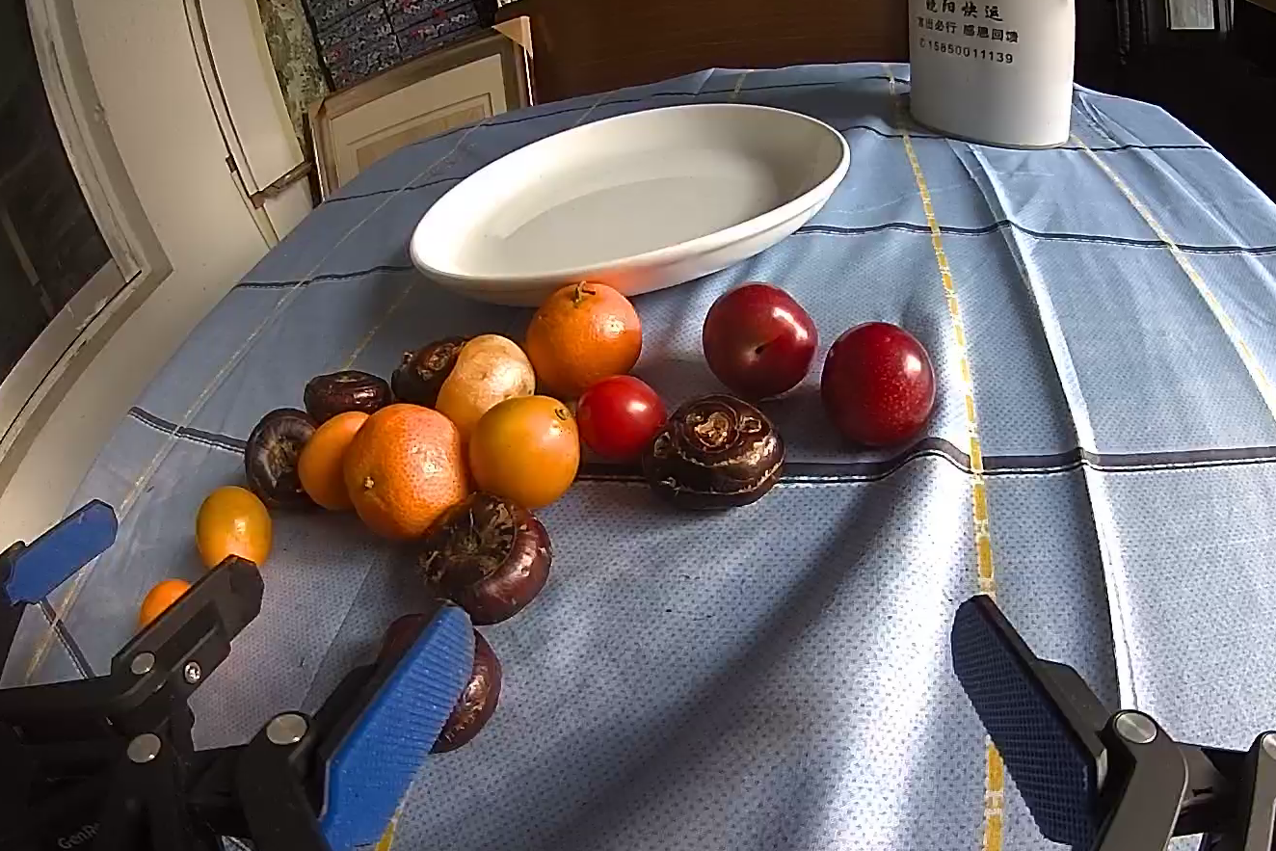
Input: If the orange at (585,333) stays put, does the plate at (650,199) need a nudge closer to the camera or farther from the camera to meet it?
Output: Closer
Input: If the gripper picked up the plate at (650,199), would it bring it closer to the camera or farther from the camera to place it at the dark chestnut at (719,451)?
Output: Closer
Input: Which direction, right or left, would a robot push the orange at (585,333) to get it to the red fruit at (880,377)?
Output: Right
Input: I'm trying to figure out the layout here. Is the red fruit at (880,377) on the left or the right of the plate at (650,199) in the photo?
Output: Right
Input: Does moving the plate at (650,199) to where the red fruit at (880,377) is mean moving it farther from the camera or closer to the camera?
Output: Closer
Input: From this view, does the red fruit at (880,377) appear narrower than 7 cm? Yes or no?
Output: Yes
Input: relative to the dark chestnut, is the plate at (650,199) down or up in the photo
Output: Up
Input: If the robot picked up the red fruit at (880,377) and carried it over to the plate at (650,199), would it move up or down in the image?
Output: Up
